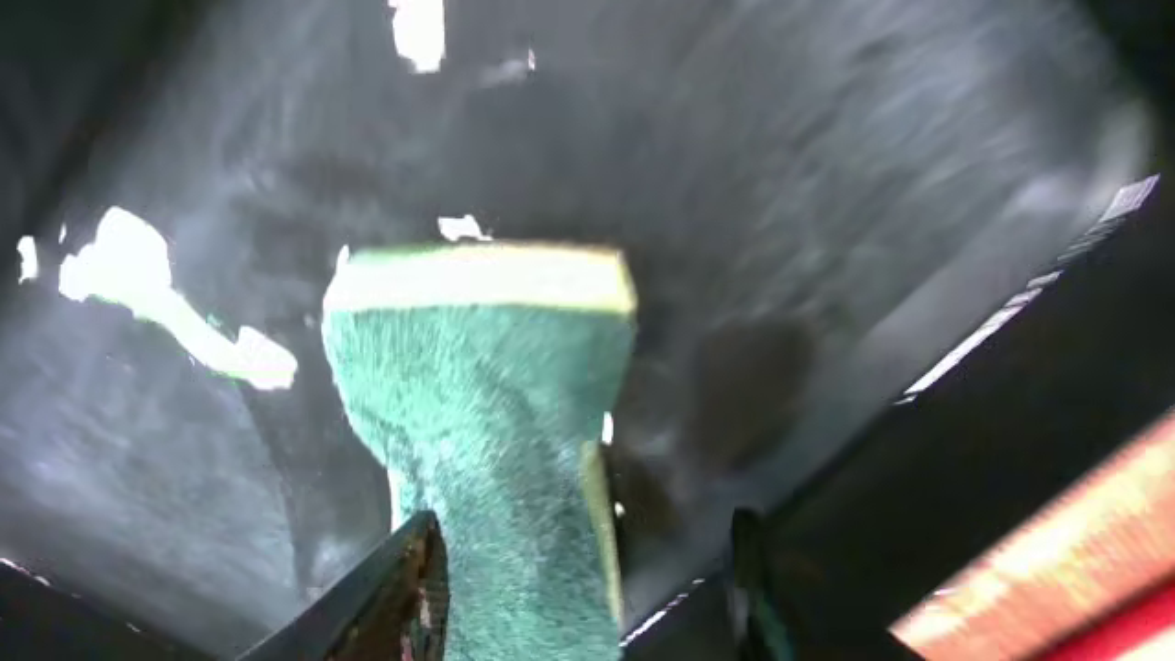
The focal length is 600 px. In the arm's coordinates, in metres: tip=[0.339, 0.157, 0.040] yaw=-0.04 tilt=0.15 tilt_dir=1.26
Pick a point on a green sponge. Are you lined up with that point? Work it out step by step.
Green sponge: pixel (487, 423)
Spot straight below the gripper: (578, 430)
Offset right in the picture ≈ -0.020 m
Offset up in the picture ≈ 0.002 m
Picture right, in the arm's axes = (cos(yaw), sin(yaw)) = (cos(-0.04), sin(-0.04)) = (0.999, -0.040)
Picture up, in the arm's axes = (-sin(yaw), cos(yaw)) = (0.040, 0.999)
Move = offset right × picture right + offset up × picture up = -0.020 × (0.999, -0.040) + 0.002 × (0.040, 0.999) = (-0.020, 0.003) m
Goal = tip + move = (0.339, 0.157) + (-0.020, 0.003) = (0.319, 0.160) m
Length of the move = √((-0.020)² + 0.003²) = 0.02022 m
Lined up (within 0.02 m)? 0.02022 ≥ 0.02, so no
